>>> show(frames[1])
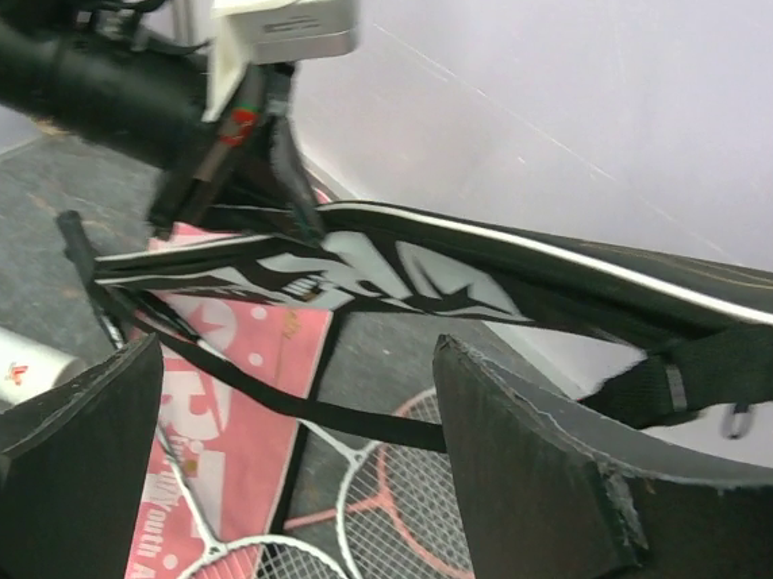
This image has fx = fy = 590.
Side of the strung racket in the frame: left.
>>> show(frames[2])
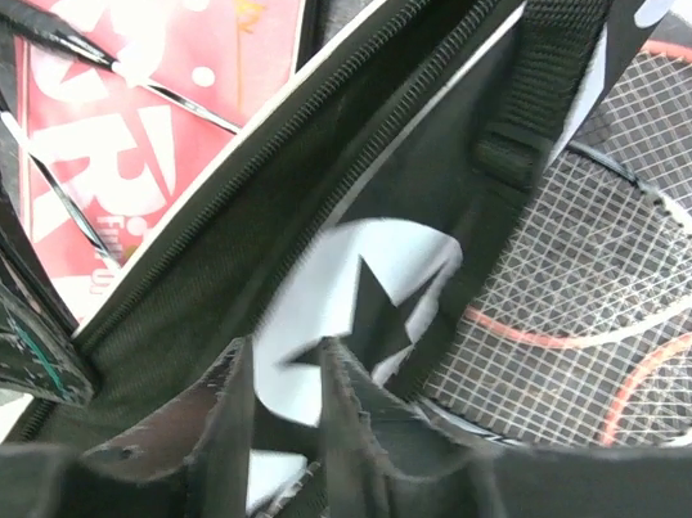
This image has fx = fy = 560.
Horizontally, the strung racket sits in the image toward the right.
